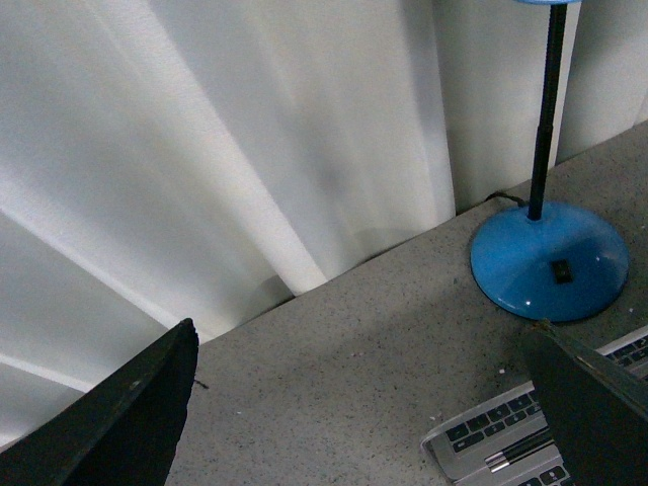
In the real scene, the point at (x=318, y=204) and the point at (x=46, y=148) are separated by 0.231 m, point to point.
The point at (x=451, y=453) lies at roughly 0.331 m from the camera.
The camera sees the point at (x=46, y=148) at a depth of 0.278 m.
